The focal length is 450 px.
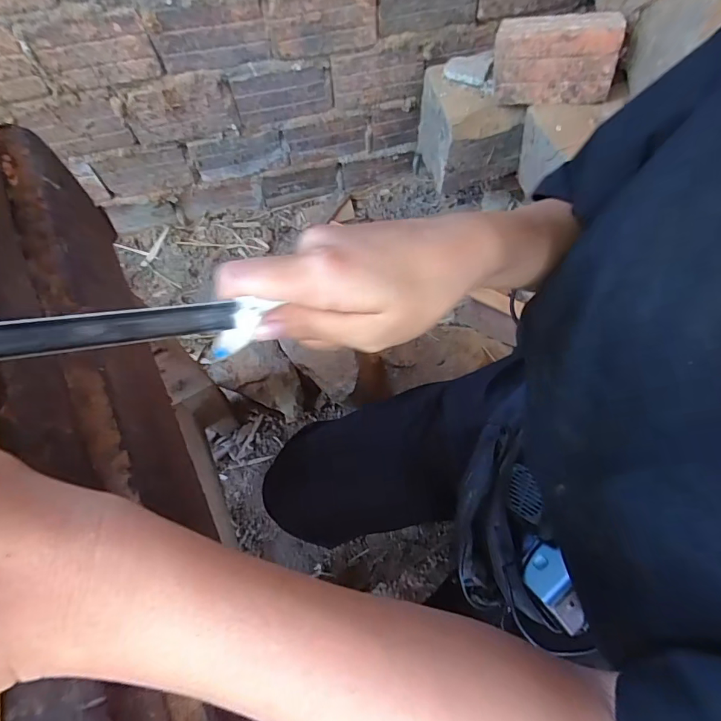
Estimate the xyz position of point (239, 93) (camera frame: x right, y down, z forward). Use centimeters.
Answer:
(-21.5, -47.4, 78.5)

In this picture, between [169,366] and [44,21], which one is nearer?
[169,366]

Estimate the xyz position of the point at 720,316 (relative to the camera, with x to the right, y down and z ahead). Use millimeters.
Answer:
(164, -20, 204)

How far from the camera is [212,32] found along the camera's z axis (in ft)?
2.277

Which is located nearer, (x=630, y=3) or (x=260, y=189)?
(x=630, y=3)

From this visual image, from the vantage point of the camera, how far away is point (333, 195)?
102.8 centimetres

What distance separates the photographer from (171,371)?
520mm

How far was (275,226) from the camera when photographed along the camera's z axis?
3.289 ft

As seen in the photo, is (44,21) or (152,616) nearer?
(152,616)

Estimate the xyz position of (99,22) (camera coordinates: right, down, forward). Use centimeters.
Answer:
(-38.4, -49.7, 64.9)

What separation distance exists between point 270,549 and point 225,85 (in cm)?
78.8

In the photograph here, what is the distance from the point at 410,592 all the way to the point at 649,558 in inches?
16.75

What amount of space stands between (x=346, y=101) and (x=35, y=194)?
28.13 inches

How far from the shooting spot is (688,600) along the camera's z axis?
20.0 centimetres

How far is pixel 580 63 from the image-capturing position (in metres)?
0.661

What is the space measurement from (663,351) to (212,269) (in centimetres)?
91.6

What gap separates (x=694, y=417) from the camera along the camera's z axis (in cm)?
21.1

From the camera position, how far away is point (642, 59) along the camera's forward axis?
0.641 meters

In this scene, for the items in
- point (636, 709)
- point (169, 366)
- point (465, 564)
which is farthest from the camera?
point (169, 366)

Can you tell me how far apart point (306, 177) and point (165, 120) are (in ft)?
0.990

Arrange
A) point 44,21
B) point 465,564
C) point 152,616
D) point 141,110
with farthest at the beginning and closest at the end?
point 141,110 → point 44,21 → point 465,564 → point 152,616

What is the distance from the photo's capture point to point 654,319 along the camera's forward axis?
0.748 feet

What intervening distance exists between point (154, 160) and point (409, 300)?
876 millimetres
